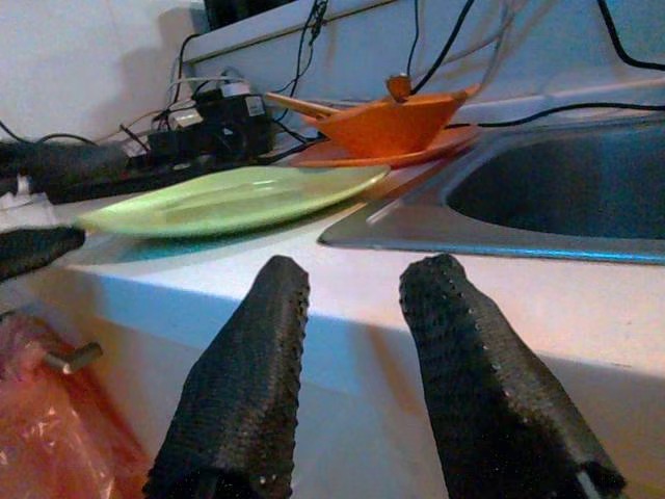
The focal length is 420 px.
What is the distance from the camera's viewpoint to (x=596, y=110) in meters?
0.513

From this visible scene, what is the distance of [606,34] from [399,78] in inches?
12.28

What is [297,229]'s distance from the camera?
0.274m

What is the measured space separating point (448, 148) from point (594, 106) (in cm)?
22.7

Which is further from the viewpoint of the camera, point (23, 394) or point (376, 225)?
point (23, 394)

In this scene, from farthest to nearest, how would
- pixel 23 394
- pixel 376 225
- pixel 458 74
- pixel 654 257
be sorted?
1. pixel 458 74
2. pixel 23 394
3. pixel 376 225
4. pixel 654 257

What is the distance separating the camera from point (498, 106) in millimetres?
576

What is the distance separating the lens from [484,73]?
1.884 ft

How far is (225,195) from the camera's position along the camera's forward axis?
1.353 feet

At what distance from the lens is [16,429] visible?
0.331 metres

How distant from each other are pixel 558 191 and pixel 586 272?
1.185 feet

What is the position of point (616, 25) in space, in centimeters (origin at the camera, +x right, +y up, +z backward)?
(32.4, 24.5, -47.1)

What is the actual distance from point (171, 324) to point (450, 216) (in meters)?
0.173

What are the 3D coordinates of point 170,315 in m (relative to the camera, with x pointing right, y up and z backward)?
(-0.090, -0.041, -0.234)

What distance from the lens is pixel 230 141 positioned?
70.3 cm

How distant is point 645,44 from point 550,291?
1.573 feet

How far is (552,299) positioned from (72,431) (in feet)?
1.251

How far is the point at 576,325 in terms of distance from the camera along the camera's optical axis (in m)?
0.129

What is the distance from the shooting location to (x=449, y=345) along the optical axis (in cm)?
7.6

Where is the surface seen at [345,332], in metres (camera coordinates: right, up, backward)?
(0.006, -0.034, -0.161)

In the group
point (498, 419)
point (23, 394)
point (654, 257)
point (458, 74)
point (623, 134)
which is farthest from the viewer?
point (458, 74)

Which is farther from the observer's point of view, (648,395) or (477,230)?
(477,230)

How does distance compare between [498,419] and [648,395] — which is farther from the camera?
[648,395]
